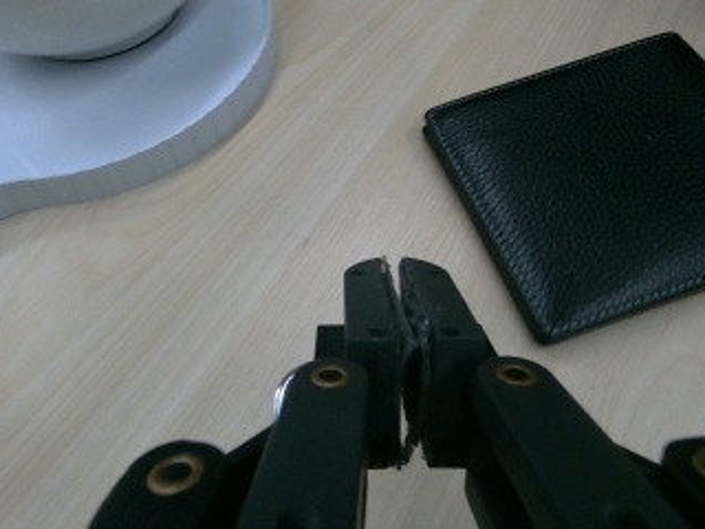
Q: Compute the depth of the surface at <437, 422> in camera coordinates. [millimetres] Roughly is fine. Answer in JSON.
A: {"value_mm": 74}
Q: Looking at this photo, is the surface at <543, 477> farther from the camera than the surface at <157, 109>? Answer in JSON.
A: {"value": false}
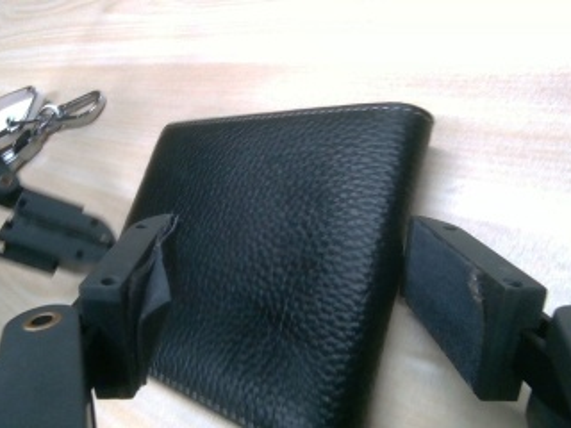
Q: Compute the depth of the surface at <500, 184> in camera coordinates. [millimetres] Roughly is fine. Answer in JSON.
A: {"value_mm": 115}
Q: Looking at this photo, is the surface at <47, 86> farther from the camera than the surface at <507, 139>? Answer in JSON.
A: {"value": true}
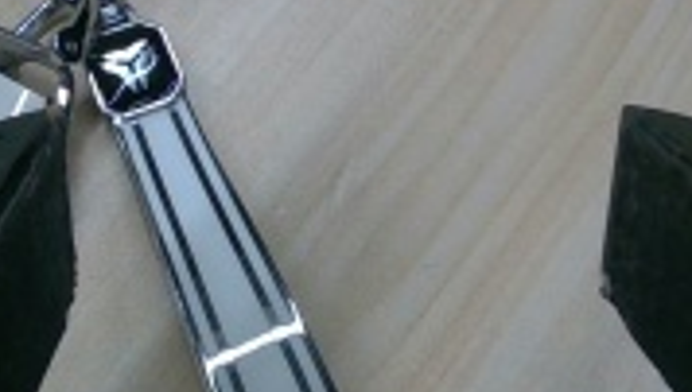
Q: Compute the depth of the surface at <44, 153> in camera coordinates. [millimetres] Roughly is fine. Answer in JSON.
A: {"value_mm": 89}
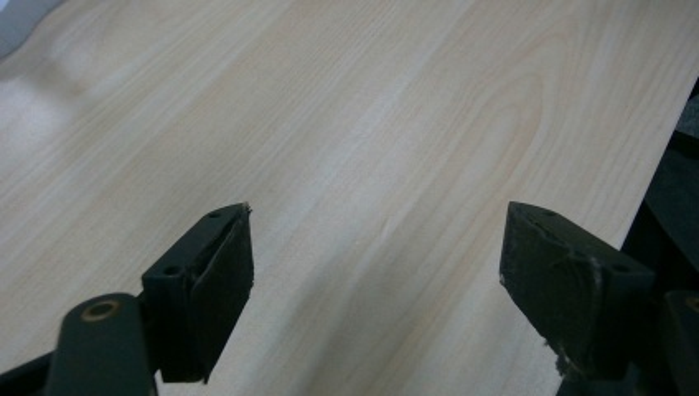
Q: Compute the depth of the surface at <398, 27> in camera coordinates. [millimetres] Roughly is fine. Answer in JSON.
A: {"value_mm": 185}
